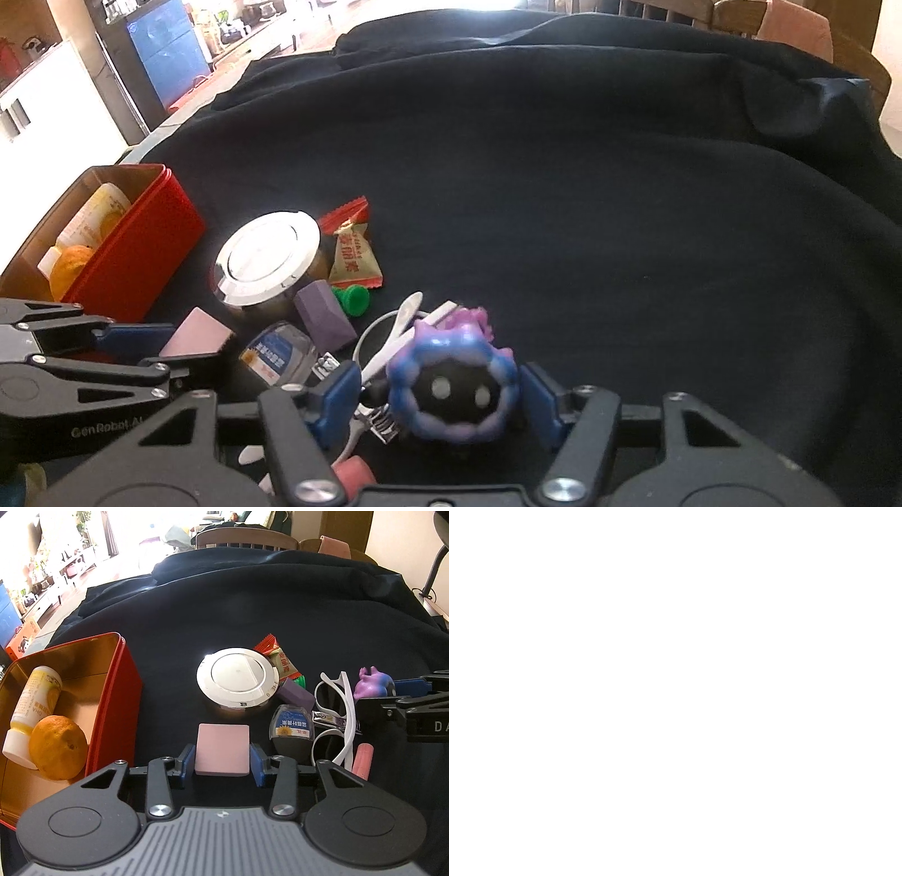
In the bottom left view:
Measured point to point, pixel <321, 531> and the pink square block near <222, 749> are 2.292 meters apart.
The depth of the silver round lid near <238, 682> is 0.182 meters.
The 3D distance between pixel <262, 521> and the silver round lid near <238, 682> comes to 2.129 meters.
